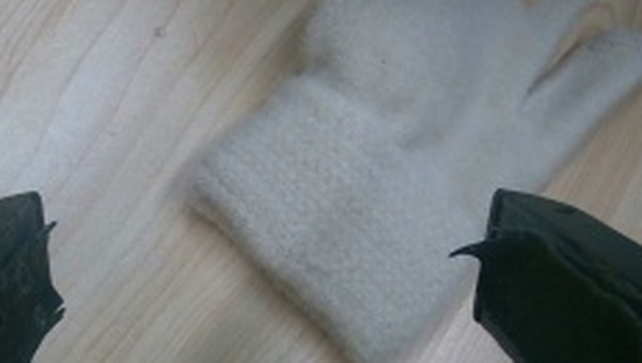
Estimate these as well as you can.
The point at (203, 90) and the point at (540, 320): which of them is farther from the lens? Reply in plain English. The point at (203, 90) is more distant.
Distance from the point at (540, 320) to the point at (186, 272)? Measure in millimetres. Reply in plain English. It comes to 97 millimetres.
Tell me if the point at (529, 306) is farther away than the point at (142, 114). No
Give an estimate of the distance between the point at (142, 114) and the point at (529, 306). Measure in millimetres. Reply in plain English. Close to 126 millimetres.
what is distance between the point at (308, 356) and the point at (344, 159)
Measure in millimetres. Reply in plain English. 54 millimetres or so.
